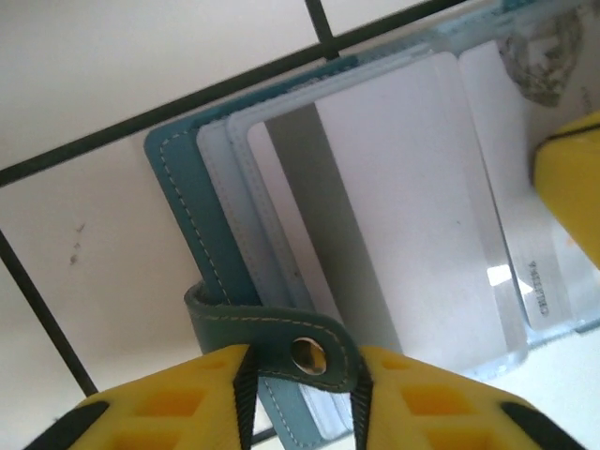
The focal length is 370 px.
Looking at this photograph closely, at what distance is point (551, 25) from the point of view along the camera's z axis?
9.4 centimetres

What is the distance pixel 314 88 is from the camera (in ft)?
0.29

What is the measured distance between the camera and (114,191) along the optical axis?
9.7 cm

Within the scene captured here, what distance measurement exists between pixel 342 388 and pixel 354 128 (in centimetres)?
6.0

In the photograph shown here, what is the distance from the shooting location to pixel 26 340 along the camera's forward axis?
0.335ft

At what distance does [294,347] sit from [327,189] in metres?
0.04

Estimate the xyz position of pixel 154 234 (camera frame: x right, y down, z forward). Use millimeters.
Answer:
(-39, 2, 101)

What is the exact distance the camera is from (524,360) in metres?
0.11

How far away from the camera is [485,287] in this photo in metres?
0.10

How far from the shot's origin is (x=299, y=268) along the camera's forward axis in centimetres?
9.6

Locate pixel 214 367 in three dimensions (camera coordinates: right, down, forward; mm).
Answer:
(-18, 30, 78)

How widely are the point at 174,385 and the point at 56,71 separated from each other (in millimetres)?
80

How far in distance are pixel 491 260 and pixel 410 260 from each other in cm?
2.5

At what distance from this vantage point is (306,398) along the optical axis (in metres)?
0.11

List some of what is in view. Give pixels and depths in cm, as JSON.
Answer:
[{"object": "strap", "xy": [282, 332], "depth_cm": 8.1}]
